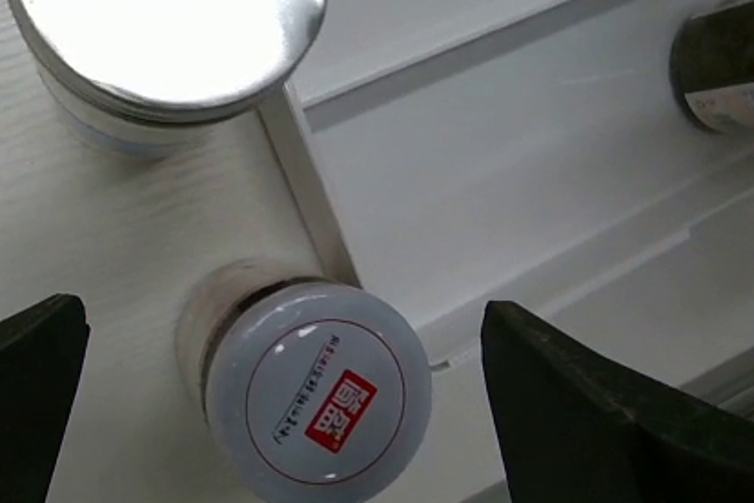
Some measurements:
> Should the end effector go left or right so it's aligned with the white tray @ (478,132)? Tell me briefly.
The answer is right.
> In the approach direction, what's the distance between the fingertips and the white tray? No need to be exact. Tell me briefly.
Estimated 138 millimeters.
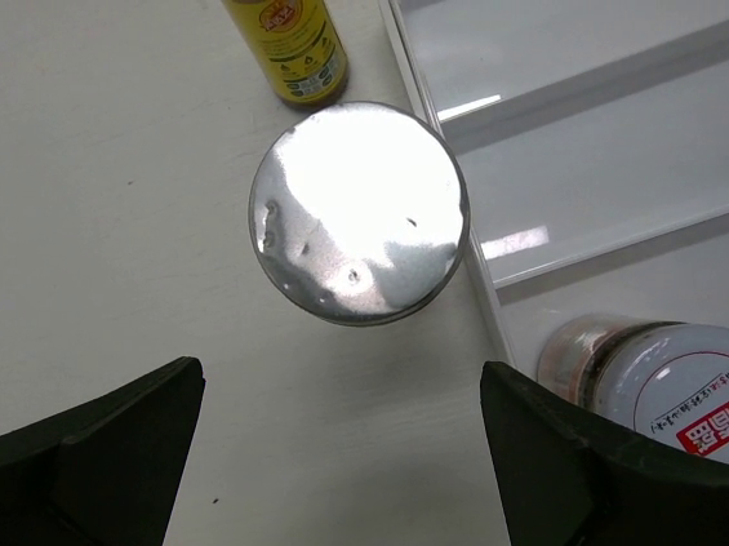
> Should the end effector go left or right so it's aligned with the slim yellow bottle? Tell me briefly.
The answer is left.
> In the approach direction, what's the distance between the fingertips and the slim yellow bottle? No need to be exact. Tell me briefly.
Estimated 136 millimeters.
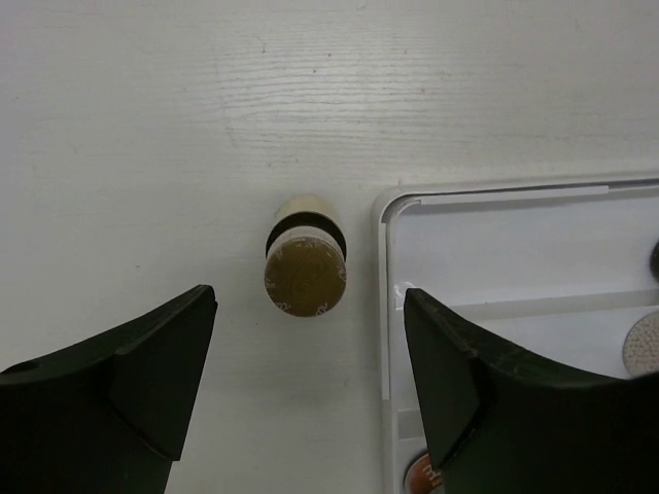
> Should the end effector go left or right so it's aligned with the white tray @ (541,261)? Tell me briefly.
The answer is right.
> In the approach direction, what's the distance between the fingertips and the white tray? No need to be exact. Tell me briefly.
Estimated 94 millimeters.
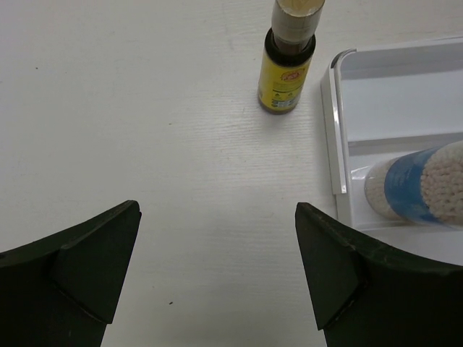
> Should the end effector go left or right so it's aligned with the white tray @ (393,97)? Tell me briefly.
The answer is right.
> In the approach direction, what's the distance between the fingertips and the white tray? No need to be exact. Tell me briefly.
Estimated 161 millimeters.
